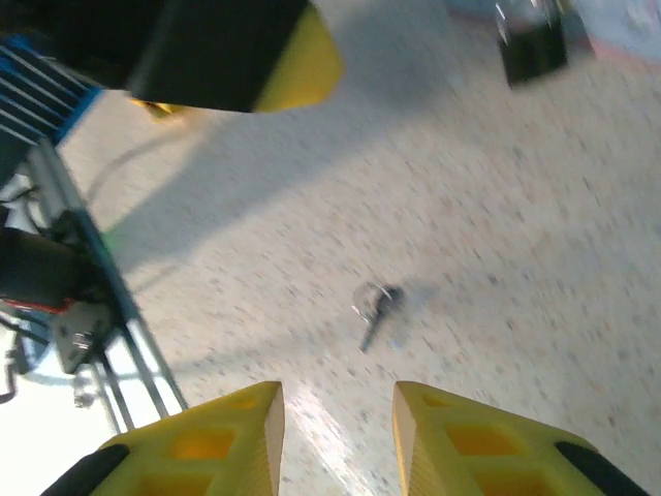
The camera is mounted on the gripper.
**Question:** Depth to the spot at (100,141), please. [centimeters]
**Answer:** Roughly 48.7 cm from the viewpoint.

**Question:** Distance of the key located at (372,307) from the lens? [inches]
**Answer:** 9.2 in from the camera.

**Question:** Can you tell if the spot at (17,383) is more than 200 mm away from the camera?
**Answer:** Yep

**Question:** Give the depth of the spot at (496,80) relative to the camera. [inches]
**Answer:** Looks like 9.7 in.

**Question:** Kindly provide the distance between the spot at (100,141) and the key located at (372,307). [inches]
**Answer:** roughly 16.9 in

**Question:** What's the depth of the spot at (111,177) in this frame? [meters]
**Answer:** 0.442 m.

